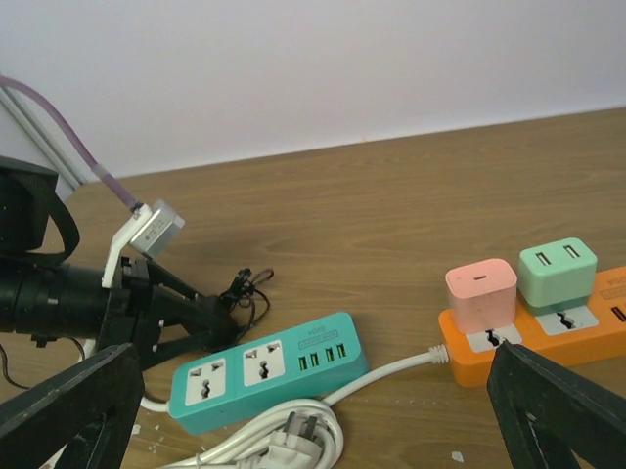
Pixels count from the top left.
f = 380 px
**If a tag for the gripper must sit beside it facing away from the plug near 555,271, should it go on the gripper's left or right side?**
left

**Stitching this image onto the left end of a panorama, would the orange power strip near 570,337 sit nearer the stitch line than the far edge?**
yes

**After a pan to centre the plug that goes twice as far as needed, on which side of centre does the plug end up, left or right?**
left

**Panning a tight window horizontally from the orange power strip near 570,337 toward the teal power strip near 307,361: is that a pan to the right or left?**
left

